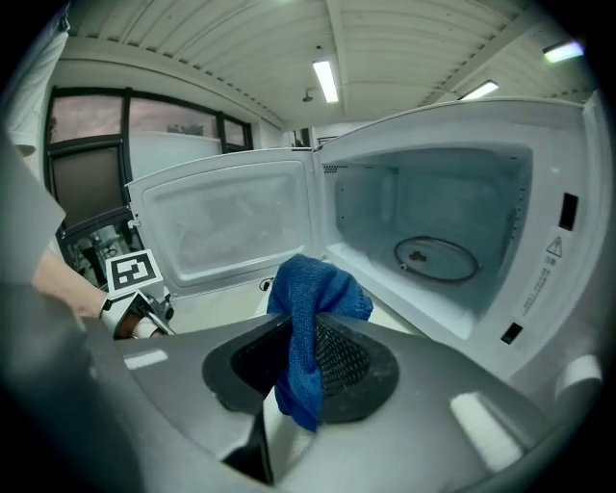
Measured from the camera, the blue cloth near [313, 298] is 100 millimetres away.
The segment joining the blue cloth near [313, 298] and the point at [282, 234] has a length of 198 millimetres.
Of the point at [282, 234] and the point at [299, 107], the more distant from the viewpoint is the point at [299, 107].
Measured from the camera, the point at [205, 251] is 235 millimetres away.
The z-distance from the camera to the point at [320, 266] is 110 millimetres.
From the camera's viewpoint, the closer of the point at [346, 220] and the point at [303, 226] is the point at [303, 226].
